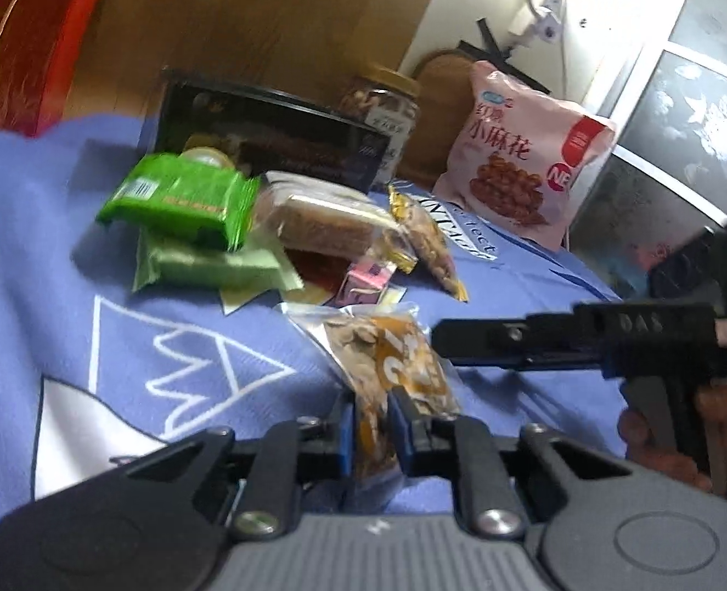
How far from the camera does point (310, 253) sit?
0.264 meters

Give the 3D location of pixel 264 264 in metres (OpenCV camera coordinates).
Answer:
(-0.052, -0.017, 0.213)

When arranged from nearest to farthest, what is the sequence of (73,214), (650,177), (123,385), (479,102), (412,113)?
1. (123,385)
2. (73,214)
3. (412,113)
4. (479,102)
5. (650,177)

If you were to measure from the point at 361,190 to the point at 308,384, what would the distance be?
23.8 centimetres

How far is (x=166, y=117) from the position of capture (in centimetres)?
24.2

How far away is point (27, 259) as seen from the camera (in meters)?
0.154

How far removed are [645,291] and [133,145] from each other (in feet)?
2.644

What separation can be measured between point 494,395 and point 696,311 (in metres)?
0.130

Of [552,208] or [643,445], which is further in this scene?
[552,208]

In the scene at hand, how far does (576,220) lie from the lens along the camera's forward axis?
753 millimetres

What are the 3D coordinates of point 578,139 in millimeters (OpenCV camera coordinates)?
(315, -234, 515)

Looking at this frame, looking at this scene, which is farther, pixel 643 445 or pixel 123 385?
pixel 643 445

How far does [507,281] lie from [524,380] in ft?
0.491

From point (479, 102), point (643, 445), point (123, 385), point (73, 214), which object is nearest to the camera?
point (123, 385)

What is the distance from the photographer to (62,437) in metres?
0.104

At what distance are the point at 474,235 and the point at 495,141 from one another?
170 millimetres

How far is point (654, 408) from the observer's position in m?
0.162

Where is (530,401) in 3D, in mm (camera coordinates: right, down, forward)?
(107, 68, 242)

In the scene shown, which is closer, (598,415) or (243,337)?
(243,337)

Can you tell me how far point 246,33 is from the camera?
1.344ft

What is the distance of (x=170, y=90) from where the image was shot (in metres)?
0.234

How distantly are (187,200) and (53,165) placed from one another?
0.530 feet

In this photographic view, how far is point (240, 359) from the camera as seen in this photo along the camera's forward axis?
6.95 inches
